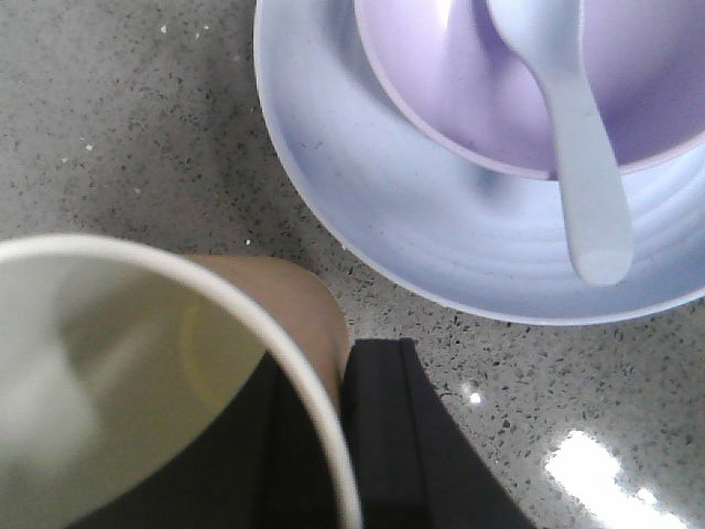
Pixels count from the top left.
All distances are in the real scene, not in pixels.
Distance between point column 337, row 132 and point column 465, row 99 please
About 5.5 cm, straight-line.

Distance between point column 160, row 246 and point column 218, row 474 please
About 21.1 cm, straight-line.

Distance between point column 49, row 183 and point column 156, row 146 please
About 6.2 cm, straight-line.

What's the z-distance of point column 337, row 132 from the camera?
Looks like 23.5 cm.

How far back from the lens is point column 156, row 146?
26.7 cm.

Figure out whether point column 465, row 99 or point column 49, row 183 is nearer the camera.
It looks like point column 465, row 99 is nearer.

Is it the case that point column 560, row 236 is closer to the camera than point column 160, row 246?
yes

